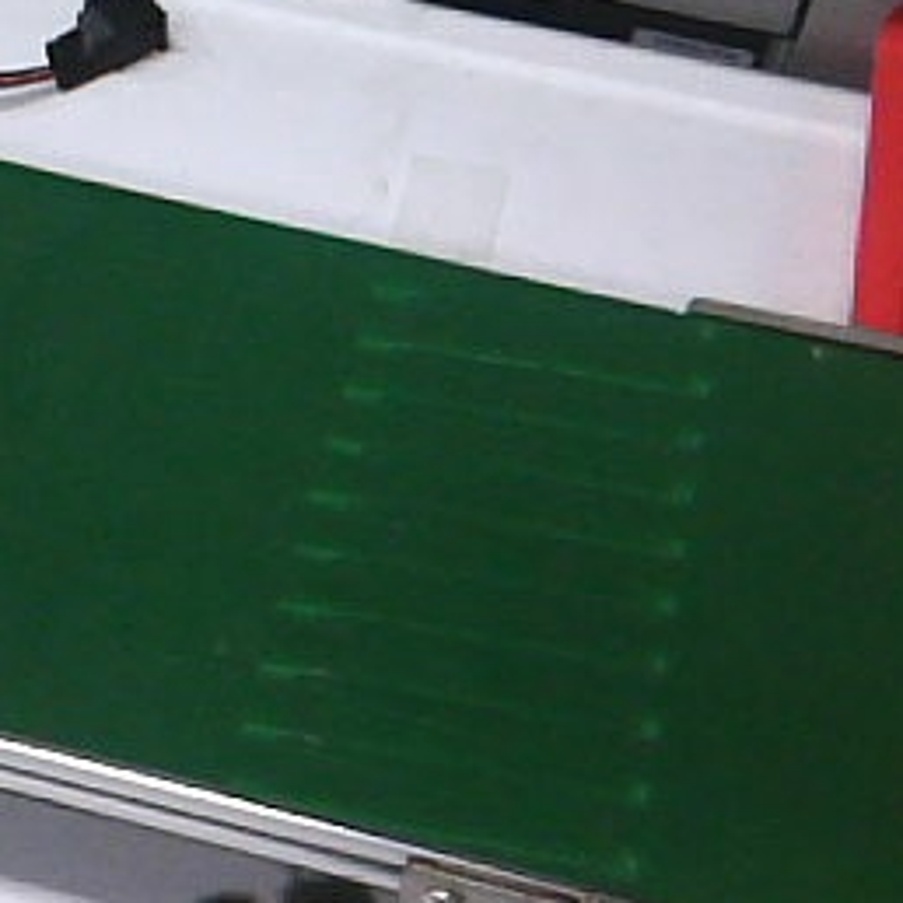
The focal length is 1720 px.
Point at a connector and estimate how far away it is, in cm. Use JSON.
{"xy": [117, 33], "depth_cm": 53.9}
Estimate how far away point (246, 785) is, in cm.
33.2
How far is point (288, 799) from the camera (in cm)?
33.1
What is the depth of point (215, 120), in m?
0.534
